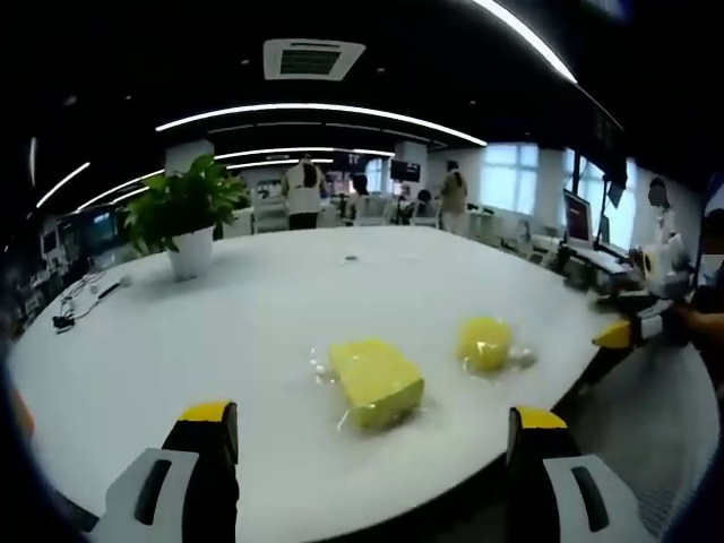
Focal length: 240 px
**Can you measure the round block seen at (485, 341) to the potted plant seen at (187, 221) (millimeters)? Format: JSON**
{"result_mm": 666}

**which one is more distant the large white table seen at (283, 306) or the square block seen at (377, 382)
Format: JSON**
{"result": "large white table"}

**How far does the camera sit from the potted plant seen at (187, 221) (millimeters)? Format: JSON**
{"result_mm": 435}

**Which is further into the scene, the spot at pixel (500, 178) or the round block seen at (485, 341)? Format: JSON**
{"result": "spot at pixel (500, 178)"}

**how far away is the spot at pixel (293, 173) from the camera in this shot
Give it in millimeters. Format: JSON**
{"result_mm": 2370}

